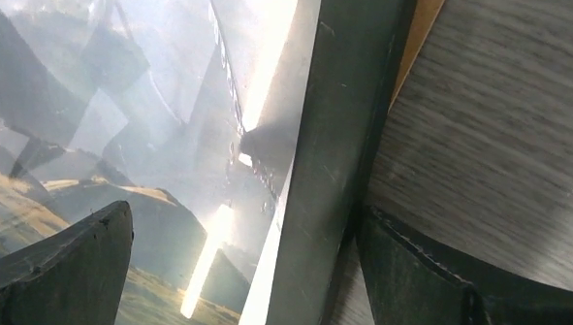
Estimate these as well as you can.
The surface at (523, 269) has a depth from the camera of 133 mm.
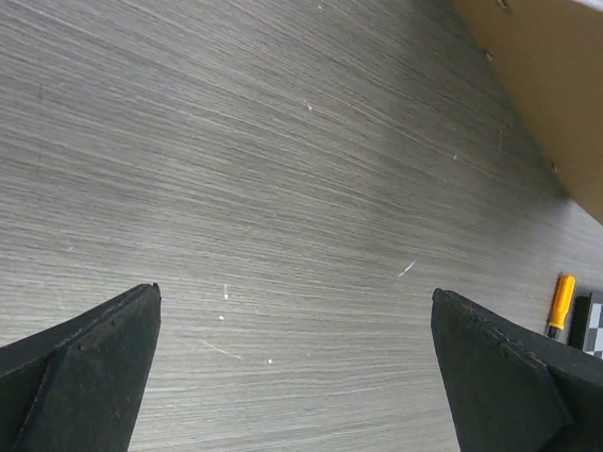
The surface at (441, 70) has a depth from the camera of 426 mm.
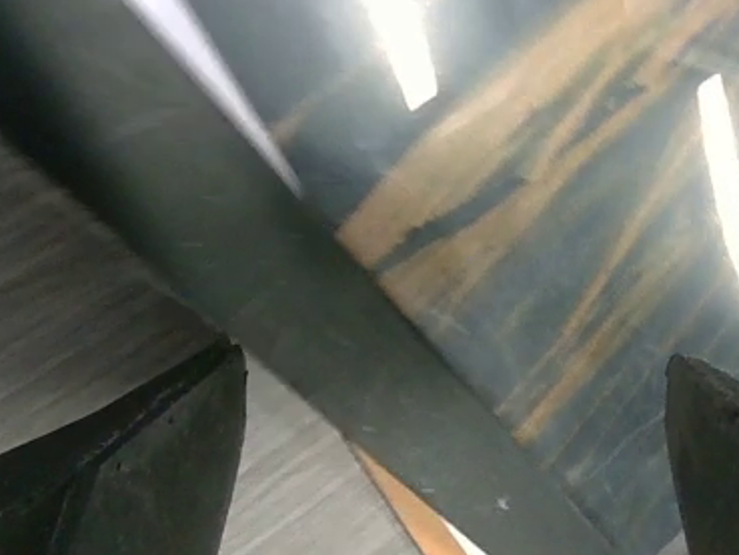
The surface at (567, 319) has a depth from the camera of 191 mm.
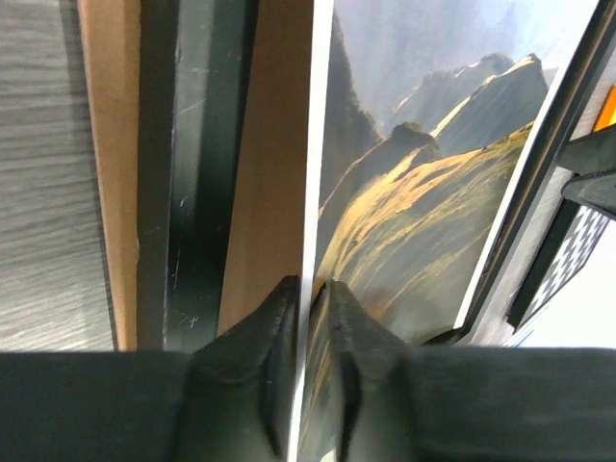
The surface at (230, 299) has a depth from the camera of 152 mm.
